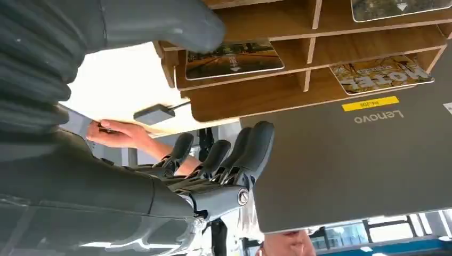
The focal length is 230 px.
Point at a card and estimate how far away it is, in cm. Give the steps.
Location: (250, 57)
Edge pixels: (186, 64), (276, 53)
Span in pixels = √((276 - 186)² + (64 - 53)²) = 91 px
Physical span ≈ 5.4 cm
Depth = focal length · physical span / span in pixels = 230 · 5.4 / 91 = 13.6 cm
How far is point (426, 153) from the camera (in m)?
0.265
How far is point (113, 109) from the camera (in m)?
0.435
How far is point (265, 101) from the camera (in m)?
0.194
